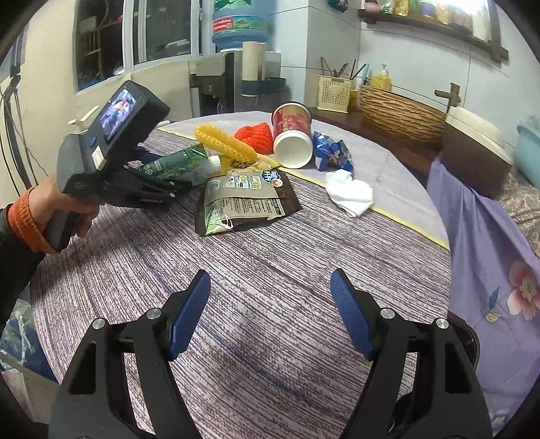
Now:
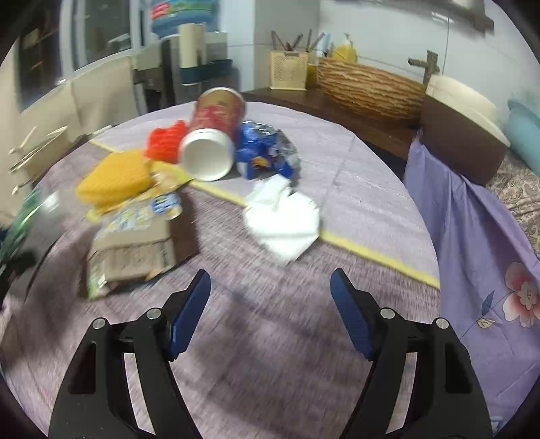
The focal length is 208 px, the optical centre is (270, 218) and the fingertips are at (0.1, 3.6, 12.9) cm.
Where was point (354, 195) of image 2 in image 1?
[390, 189]
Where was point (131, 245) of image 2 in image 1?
[250, 198]
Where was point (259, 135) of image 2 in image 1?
[327, 141]
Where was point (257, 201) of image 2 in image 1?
[333, 180]
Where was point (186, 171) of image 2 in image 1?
[274, 159]
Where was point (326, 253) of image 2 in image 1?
[376, 217]
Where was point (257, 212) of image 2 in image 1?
[334, 186]
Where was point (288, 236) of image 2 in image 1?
[355, 200]
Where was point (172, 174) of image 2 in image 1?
[265, 160]
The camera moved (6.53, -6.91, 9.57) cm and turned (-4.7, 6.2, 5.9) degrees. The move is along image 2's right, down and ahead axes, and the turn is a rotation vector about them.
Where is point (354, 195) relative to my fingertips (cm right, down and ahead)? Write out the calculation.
Same point in image 1: (390, 189)
Lens distortion: too large to triangulate
Estimated depth ≈ 23.2 cm
Right of the camera ≈ 10.0 cm
Down from the camera ≈ -2.7 cm
From the fingertips = (right, down, depth) - fingertips = (10.0, -2.7, 23.2) - (0.1, 3.6, 12.9) = (9.9, -6.3, 10.3) cm
Would the fingertips close on that exact spot? no
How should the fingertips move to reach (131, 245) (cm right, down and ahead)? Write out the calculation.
Same point in image 1: (250, 198)
Lens distortion: too large to triangulate
Estimated depth ≈ 15.7 cm
Right of the camera ≈ -12.7 cm
Down from the camera ≈ 2.5 cm
From the fingertips = (right, down, depth) - fingertips = (-12.7, 2.5, 15.7) - (0.1, 3.6, 12.9) = (-12.8, -1.1, 2.8) cm
Would the fingertips close on that exact spot? no
